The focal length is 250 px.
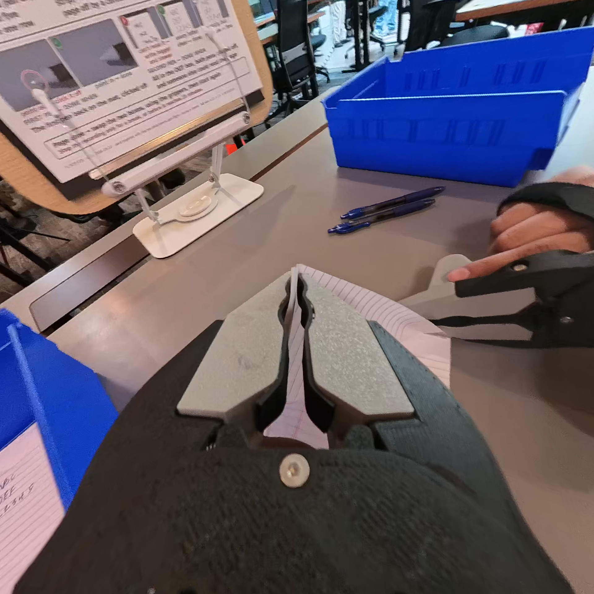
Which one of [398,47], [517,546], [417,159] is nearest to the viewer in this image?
[517,546]

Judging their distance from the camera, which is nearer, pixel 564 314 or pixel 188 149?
pixel 564 314

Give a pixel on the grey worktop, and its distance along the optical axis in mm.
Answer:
(244, 289), 310 mm

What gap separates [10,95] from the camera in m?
0.23

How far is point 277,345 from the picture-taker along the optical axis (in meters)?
0.09

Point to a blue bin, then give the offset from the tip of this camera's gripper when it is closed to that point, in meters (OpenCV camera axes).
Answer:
[450,128], offset (0.186, -0.190, 0.150)

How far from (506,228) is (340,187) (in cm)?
26.7

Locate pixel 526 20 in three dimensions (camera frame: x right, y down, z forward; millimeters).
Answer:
(1021, -1233, 1110)

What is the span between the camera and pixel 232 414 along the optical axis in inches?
2.52

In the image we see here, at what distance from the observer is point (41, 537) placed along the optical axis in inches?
7.47

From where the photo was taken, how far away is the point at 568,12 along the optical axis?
3.365 feet

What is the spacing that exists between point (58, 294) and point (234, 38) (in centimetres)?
44.8

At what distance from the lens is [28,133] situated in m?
0.24

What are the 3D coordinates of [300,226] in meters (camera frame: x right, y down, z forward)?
(0.006, -0.103, 0.365)

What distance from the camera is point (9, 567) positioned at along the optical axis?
0.595ft

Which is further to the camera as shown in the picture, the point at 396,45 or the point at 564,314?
the point at 396,45

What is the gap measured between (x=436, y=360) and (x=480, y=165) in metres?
0.27

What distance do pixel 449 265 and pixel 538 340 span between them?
8.0 cm

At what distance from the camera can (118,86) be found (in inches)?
10.46
